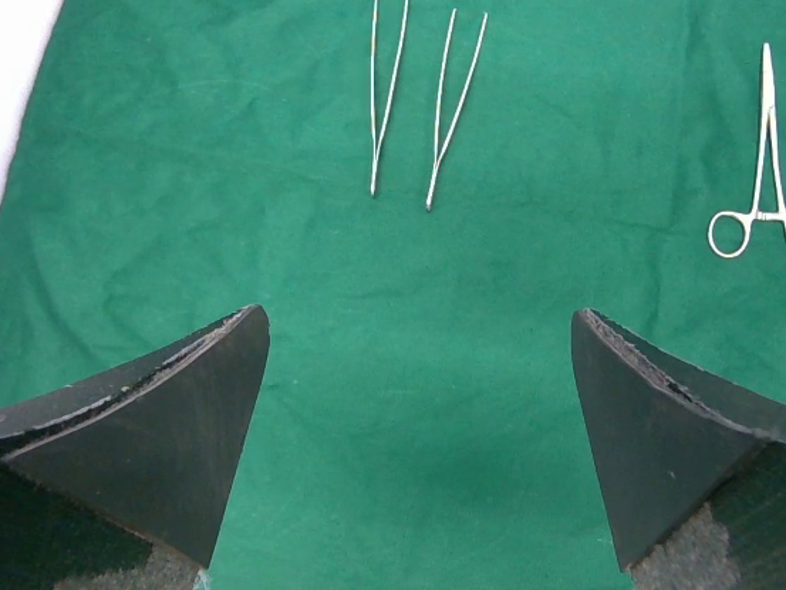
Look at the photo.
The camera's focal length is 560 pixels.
The axial distance from the jaws to the thin silver instrument @ (769, 103) is 214 millimetres.
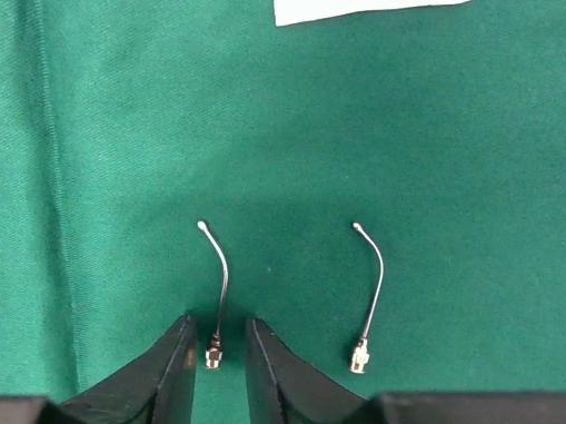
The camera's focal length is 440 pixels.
The axial distance from the jaws to the green cloth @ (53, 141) is 29 millimetres.
